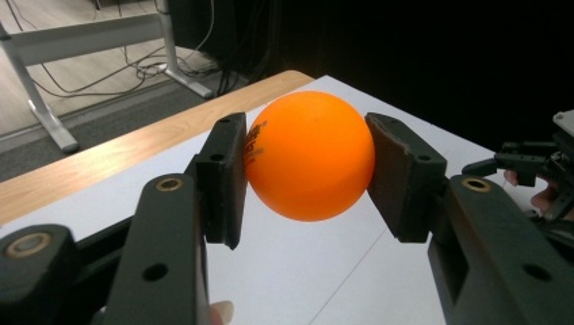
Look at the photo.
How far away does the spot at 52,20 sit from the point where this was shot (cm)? ~257 centimeters
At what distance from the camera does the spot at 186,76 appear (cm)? ~200 centimeters
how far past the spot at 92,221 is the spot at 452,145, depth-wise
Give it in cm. ~19 centimeters
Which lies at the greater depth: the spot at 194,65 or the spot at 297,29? The spot at 194,65
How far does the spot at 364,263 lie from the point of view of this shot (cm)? ~32 centimeters
